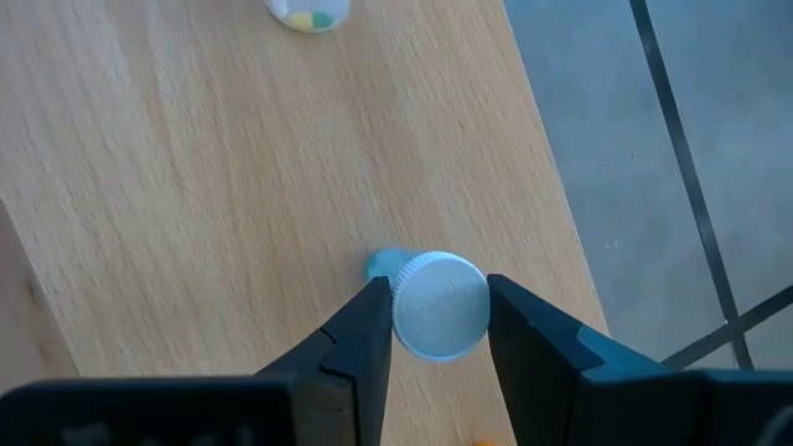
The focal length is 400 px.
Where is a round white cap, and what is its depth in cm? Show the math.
Location: (439, 286)
Opposite edges: (440, 252), (440, 361)
Apparent size = 361 - 252 = 109 px
Physical size ≈ 2.6 cm
Distance from the camera = focal length × physical size / apparent size = 400 × 2.6 / 109 = 9.5 cm
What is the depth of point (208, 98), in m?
0.135
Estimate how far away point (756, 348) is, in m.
1.507
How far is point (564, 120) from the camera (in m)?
1.252
